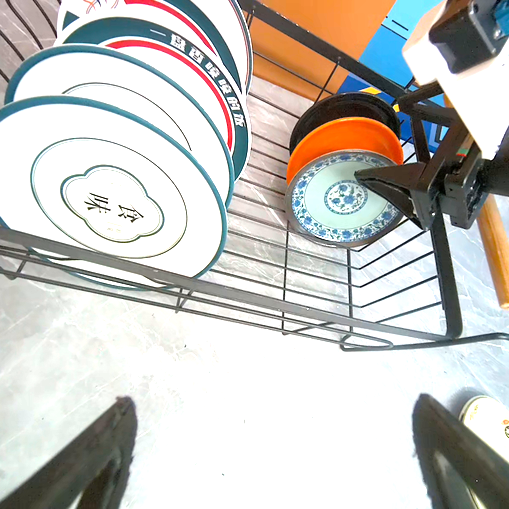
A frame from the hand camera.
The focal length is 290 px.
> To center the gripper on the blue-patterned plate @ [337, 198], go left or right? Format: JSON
{"answer": "right"}
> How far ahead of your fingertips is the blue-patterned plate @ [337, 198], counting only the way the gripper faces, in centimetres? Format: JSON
{"answer_cm": 29.5}
